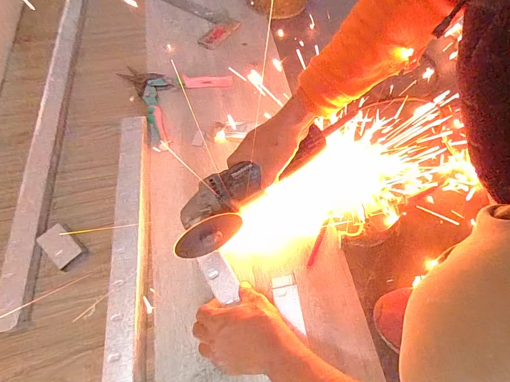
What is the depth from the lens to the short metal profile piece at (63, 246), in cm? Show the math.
Edge pixels: (46, 229), (73, 262)
True size across the line of sight ≈ 6.6 cm
Size in pixels = √((73 − 46)² + (262 − 229)²) = 43 px
Focal length ≈ 310 px
Distance from the camera = focal length × true size ÷ size in pixels = 310 × 6.6 ÷ 43 = 47.6 cm
